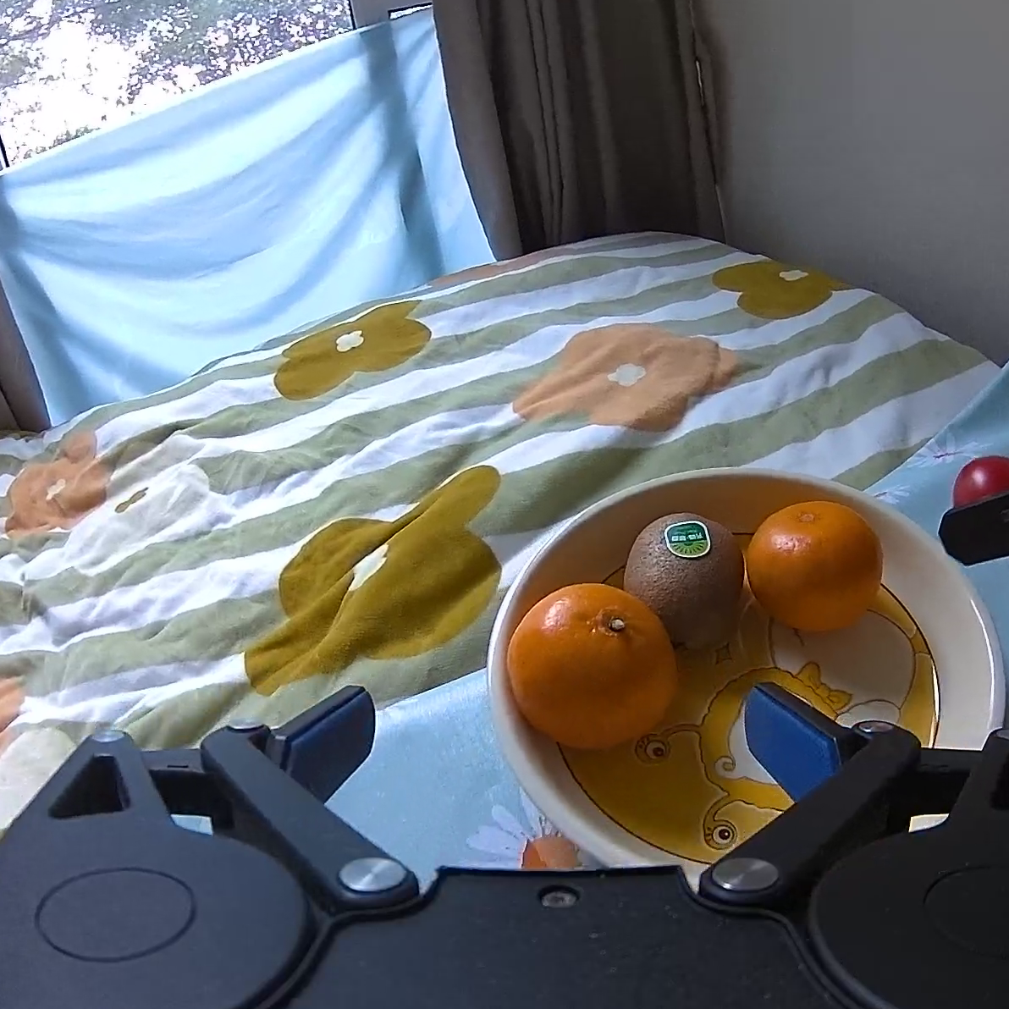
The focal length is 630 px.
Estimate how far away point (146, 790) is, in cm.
7.2
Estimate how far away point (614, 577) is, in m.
0.281
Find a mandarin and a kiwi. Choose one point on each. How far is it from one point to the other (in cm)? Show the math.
Mandarin: at (590, 653), depth ≈ 20.6 cm
Kiwi: at (684, 569), depth ≈ 24.7 cm
Difference in the image plane ≈ 4.7 cm
Depth difference = 24.7 - 20.6 = 4.1 cm
Total distance = √(difference in the image plane² + depth difference²) = √(4.7² + 4.1²) = 6.2 cm
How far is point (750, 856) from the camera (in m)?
0.065
